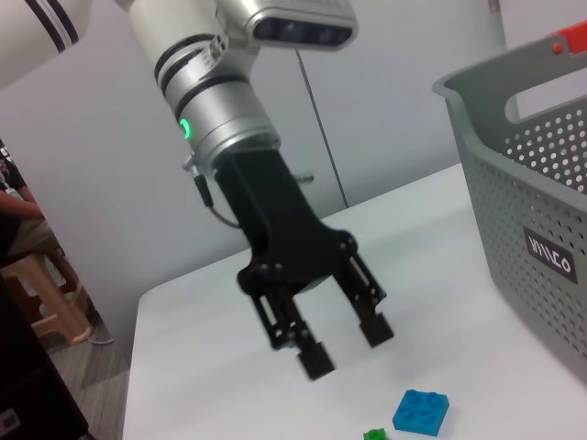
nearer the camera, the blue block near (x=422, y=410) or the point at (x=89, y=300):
blue block near (x=422, y=410)
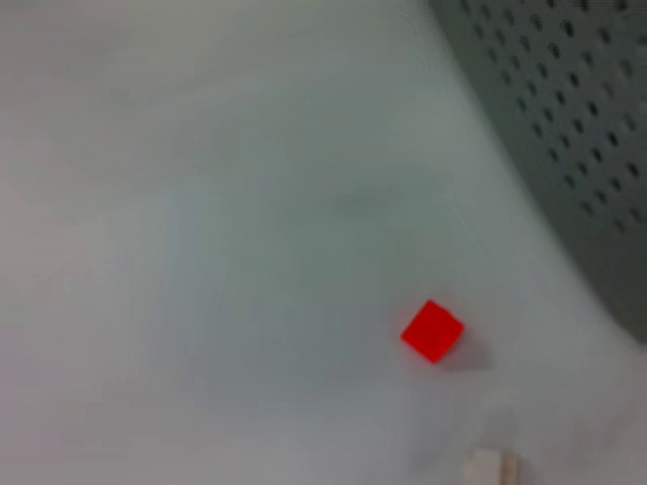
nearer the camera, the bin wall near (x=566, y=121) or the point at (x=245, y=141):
bin wall near (x=566, y=121)
